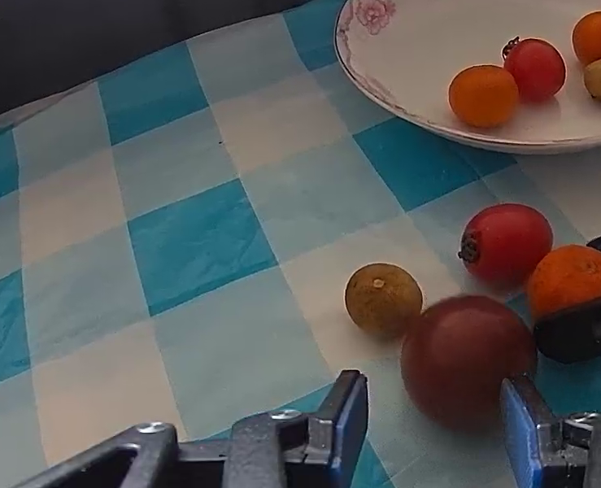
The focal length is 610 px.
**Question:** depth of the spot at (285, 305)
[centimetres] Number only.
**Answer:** 22.1

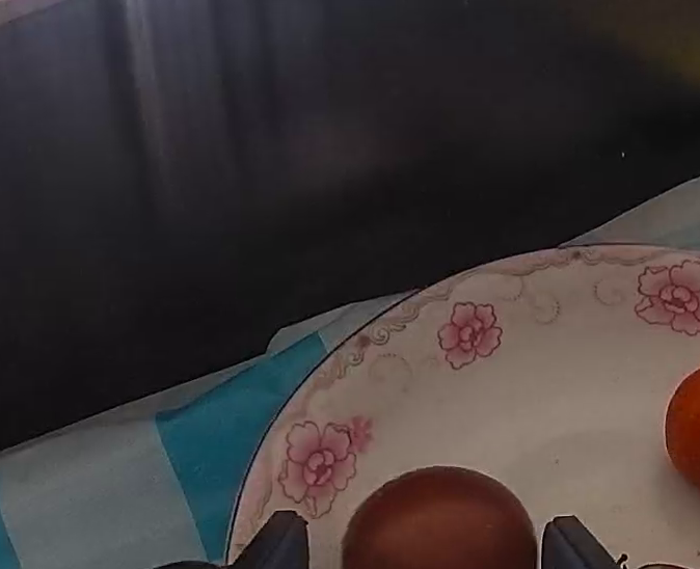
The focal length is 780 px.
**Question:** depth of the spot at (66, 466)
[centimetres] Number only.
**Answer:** 21.2

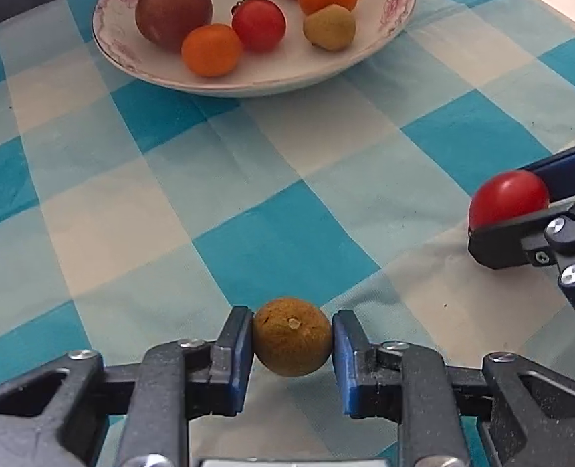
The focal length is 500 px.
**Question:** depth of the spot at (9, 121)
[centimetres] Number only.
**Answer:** 24.2

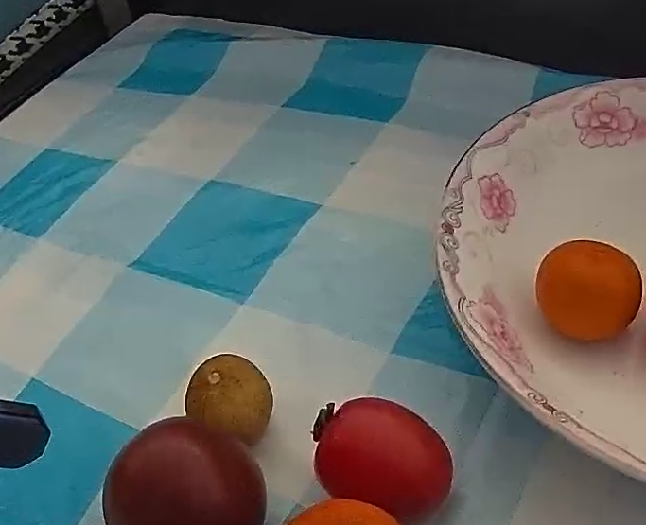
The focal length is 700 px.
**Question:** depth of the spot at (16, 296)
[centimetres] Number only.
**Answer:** 25.8

